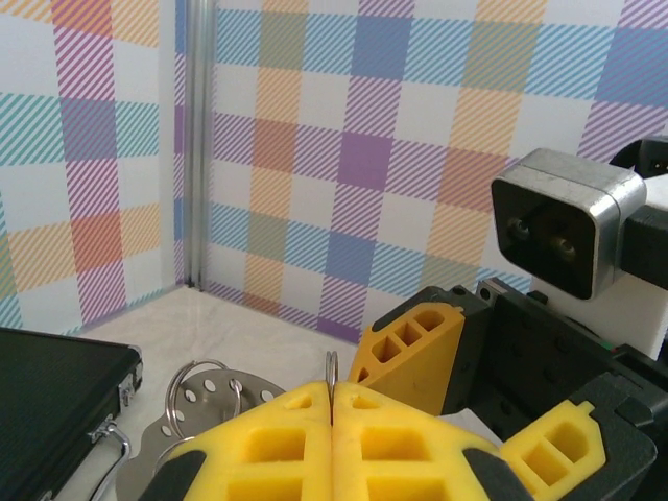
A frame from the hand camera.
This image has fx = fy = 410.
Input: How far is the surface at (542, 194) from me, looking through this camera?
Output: 12.8 centimetres
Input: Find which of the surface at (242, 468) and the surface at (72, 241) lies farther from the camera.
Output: the surface at (72, 241)
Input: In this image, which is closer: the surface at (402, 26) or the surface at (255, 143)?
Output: the surface at (402, 26)
